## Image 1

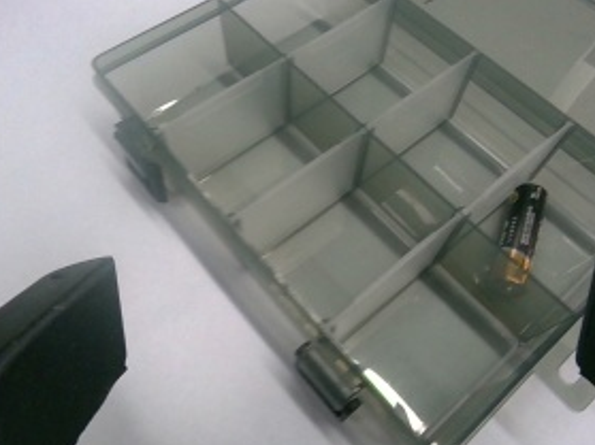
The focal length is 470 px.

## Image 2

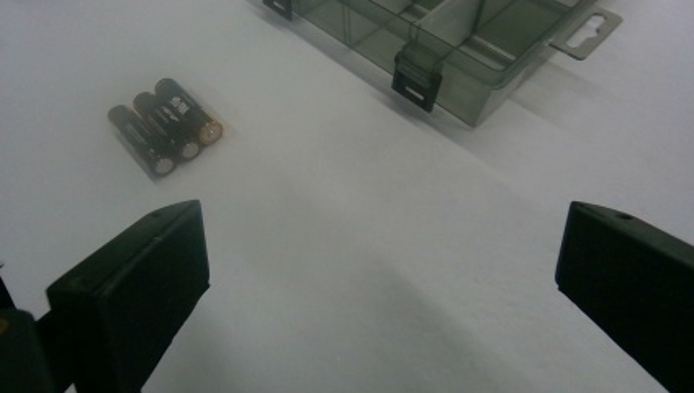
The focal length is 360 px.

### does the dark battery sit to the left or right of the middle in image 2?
left

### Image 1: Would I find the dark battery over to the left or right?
right

